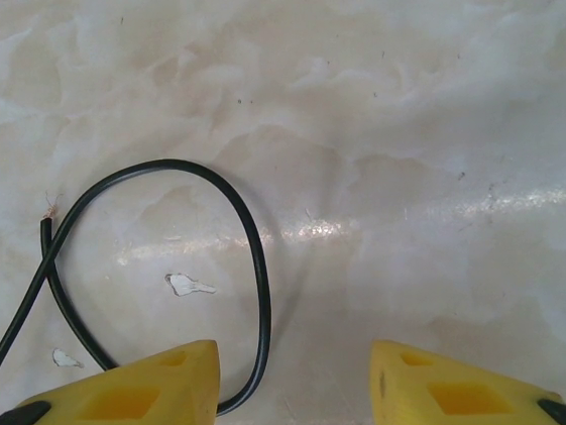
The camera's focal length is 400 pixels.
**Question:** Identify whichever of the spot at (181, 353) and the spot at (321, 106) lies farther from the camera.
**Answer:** The spot at (321, 106).

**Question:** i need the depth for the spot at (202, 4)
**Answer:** ~12.2 cm.

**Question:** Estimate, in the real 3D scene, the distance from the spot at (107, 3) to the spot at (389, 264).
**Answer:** ~12.2 cm.

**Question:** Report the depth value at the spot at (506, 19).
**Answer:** ~10.4 cm.

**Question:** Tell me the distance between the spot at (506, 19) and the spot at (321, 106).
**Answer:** ~5.5 cm.

